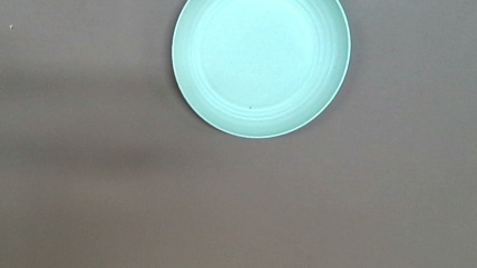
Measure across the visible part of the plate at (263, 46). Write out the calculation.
Physical size ≈ 22.8 cm
Edge pixels: (173, 48), (350, 48)
Apparent size = 350 − 173 = 177 px
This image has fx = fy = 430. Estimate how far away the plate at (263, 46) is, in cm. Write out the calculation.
Depth = focal length × physical size ÷ apparent size = 430 × 22.8 ÷ 177 = 55.4 cm
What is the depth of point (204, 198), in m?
0.632
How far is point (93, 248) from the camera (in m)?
0.666
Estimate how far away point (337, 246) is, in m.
0.638
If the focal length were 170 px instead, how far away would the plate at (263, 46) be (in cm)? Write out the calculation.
Depth = focal length × physical size ÷ apparent size = 170 × 22.8 ÷ 177 = 21.9 cm
